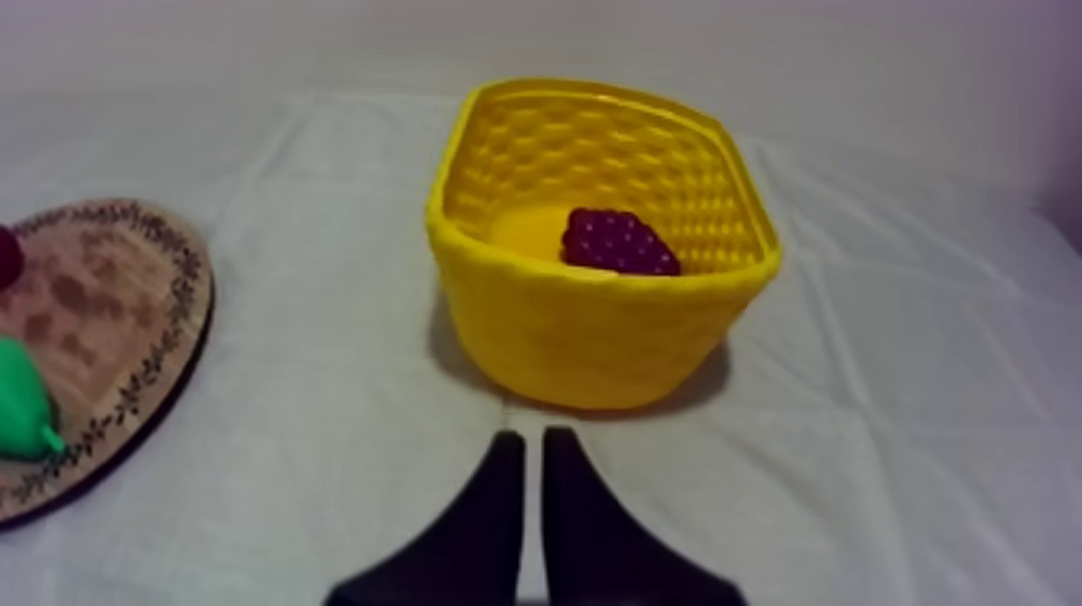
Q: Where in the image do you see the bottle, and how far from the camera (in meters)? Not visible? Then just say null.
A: null
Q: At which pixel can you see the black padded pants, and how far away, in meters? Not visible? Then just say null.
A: null
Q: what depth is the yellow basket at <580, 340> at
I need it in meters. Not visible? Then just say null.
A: 0.293 m
